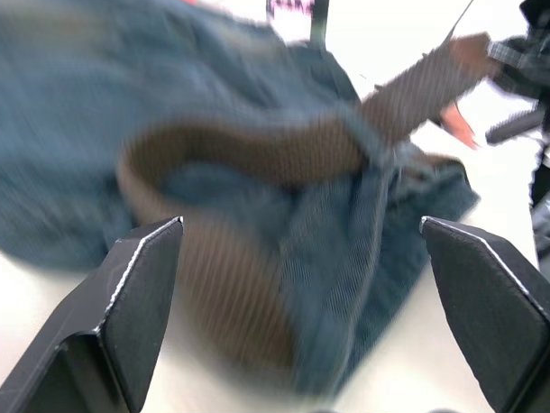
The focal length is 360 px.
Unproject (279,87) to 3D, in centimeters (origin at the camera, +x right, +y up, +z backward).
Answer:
(0.4, 12.6, -37.6)

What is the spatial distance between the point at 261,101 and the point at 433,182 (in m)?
0.166

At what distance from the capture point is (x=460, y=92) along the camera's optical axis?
0.207 metres

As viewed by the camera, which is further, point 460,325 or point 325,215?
point 325,215

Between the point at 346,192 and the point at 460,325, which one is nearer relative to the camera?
the point at 460,325

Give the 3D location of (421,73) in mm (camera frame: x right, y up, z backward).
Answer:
(86, 78, -208)

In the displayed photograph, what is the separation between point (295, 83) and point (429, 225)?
34.7 cm

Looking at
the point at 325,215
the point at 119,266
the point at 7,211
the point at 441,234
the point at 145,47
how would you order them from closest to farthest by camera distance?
the point at 119,266 < the point at 441,234 < the point at 7,211 < the point at 325,215 < the point at 145,47

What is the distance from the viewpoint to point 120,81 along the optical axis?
0.255 meters

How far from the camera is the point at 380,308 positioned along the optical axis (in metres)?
0.190

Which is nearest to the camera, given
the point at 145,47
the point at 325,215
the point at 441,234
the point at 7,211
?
the point at 441,234

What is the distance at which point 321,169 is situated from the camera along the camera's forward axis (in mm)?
213

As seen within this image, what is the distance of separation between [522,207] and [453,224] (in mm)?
463

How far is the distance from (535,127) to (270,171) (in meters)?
0.187

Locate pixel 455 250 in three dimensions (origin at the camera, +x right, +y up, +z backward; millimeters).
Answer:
(43, -11, -85)

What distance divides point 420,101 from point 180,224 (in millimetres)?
169

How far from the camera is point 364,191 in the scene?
214 mm

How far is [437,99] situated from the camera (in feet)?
0.680

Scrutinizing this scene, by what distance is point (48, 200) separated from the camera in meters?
0.157

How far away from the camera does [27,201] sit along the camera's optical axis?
152mm

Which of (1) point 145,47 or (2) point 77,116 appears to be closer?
(2) point 77,116

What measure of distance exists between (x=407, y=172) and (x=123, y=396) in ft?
0.878

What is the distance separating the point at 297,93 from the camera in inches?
15.37
